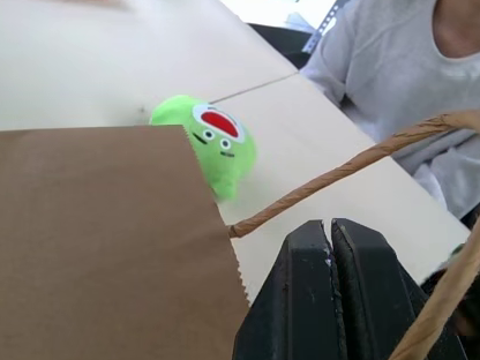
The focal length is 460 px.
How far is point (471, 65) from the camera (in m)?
0.75
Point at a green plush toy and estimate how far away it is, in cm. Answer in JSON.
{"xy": [224, 145], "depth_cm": 37.1}
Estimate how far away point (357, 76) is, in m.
0.88
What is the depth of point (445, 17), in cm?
75.2
